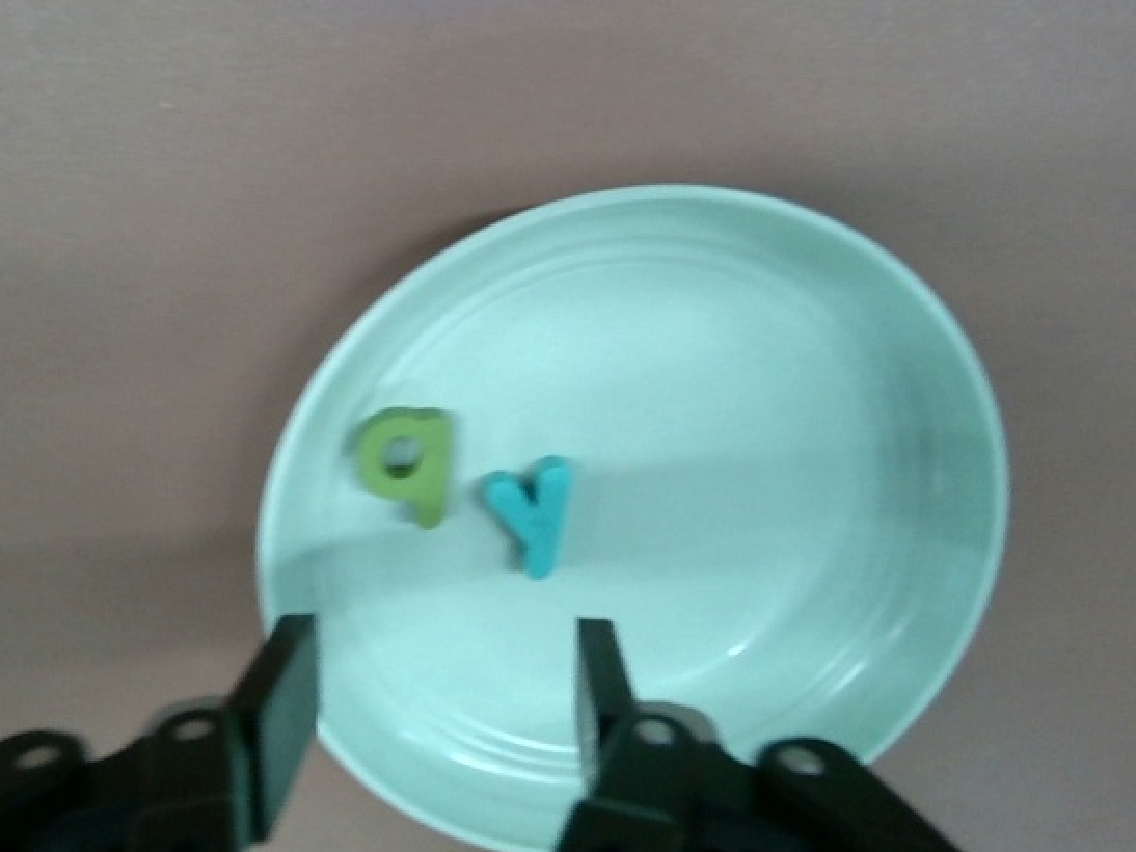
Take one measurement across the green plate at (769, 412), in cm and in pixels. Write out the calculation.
True span: about 19.3 cm
Edge pixels: (264, 612), (992, 399)
Apparent span = sqrt((992 - 264)^2 + (612 - 399)^2) = 759 px
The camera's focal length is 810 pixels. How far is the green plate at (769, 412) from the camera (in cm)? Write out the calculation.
Depth = focal length * true span / apparent span = 810 * 19.3 / 759 = 20.6 cm
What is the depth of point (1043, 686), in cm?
26.8
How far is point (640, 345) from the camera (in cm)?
21.6
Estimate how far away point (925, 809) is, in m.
0.280
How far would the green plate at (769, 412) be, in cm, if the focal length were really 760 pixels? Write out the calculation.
Depth = focal length * true span / apparent span = 760 * 19.3 / 759 = 19.3 cm
